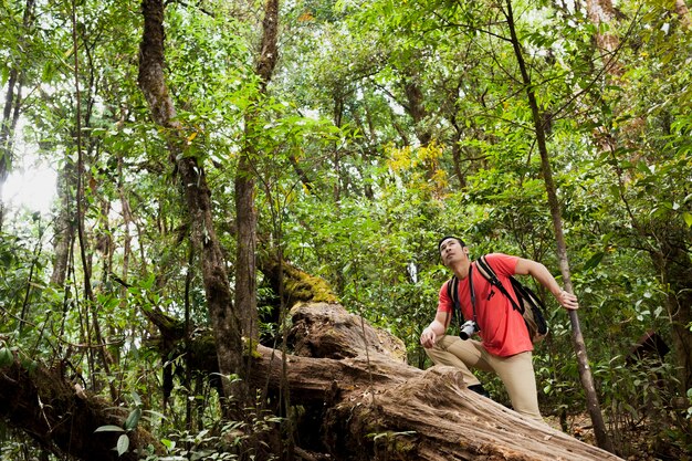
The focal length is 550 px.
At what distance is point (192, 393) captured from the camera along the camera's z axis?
5.27 m

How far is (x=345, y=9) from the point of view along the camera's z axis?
1579 centimetres

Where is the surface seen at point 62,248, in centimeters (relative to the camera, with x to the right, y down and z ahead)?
(-582, 36, 1134)

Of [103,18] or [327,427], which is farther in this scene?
[103,18]

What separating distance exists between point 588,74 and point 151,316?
4.71m

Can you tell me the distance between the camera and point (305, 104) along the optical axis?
15.1m

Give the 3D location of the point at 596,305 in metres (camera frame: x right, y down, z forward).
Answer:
(2.58, 0.78, 5.70)

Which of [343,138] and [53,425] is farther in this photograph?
[343,138]

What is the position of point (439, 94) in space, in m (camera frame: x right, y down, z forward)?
(2.33, -3.39, 13.77)

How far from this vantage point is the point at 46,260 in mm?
5156

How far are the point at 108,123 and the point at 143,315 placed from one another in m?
4.67

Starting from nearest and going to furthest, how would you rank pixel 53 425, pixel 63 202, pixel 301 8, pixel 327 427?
pixel 53 425, pixel 327 427, pixel 63 202, pixel 301 8

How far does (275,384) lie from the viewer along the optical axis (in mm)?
5219

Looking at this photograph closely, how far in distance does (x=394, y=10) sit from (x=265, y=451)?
4.30 meters

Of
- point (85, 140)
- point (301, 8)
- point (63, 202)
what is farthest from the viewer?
point (301, 8)

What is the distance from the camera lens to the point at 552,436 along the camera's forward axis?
3434 millimetres

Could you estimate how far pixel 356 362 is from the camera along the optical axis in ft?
16.3

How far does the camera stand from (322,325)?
602 cm

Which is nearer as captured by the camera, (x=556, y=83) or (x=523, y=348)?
(x=523, y=348)

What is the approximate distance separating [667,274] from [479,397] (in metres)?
3.93

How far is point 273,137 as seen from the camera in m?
4.45

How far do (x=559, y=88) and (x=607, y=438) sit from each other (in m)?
3.06

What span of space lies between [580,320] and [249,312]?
5.05m
